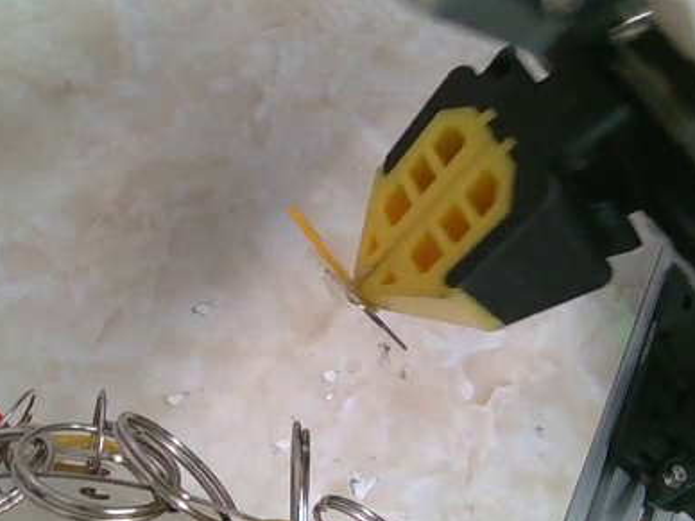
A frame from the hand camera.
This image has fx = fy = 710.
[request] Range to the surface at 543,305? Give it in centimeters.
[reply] 20.0 cm.
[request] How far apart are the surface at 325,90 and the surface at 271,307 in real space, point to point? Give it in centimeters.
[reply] 18.3 cm.
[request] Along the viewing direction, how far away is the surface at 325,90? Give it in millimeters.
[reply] 484 mm.
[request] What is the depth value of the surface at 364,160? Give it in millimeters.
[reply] 462 mm.
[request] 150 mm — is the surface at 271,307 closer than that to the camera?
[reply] No.
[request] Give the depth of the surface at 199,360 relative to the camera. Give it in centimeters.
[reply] 33.1 cm.
